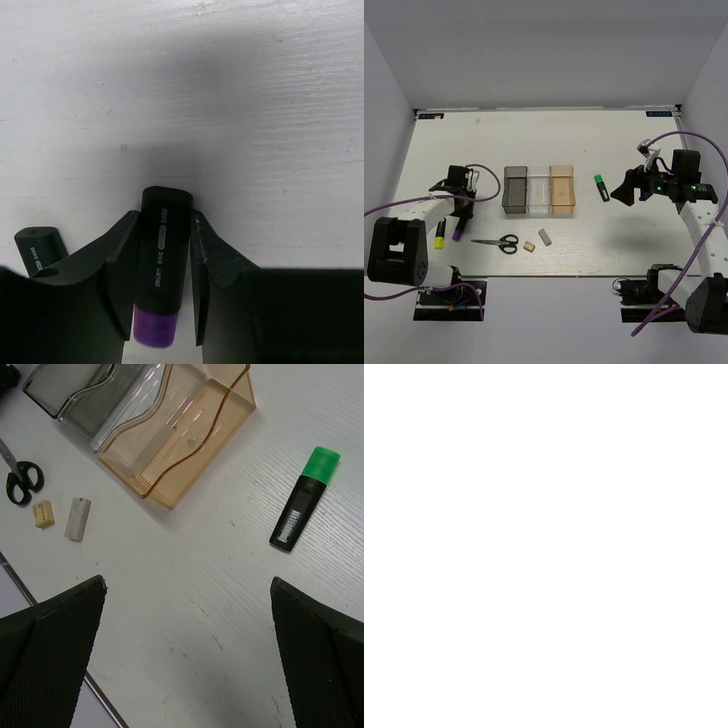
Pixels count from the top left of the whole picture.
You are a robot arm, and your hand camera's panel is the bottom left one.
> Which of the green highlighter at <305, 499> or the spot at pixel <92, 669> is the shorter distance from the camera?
For the green highlighter at <305, 499> versus the spot at pixel <92, 669>, closer to the camera is the green highlighter at <305, 499>.
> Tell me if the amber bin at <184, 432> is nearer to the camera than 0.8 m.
Yes.
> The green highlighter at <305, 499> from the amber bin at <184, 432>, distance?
Measured point to point, the green highlighter at <305, 499> and the amber bin at <184, 432> are 0.166 m apart.
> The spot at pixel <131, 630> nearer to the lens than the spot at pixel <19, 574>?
Yes.
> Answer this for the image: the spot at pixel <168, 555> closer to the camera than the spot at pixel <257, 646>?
No.
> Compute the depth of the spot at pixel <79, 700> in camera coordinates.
The camera is separated from the spot at pixel <79, 700> by 0.357 m.
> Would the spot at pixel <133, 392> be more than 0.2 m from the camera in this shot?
Yes.
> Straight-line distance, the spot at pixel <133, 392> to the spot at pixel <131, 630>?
The estimated distance from the spot at pixel <131, 630> to the spot at pixel <133, 392> is 0.303 m.
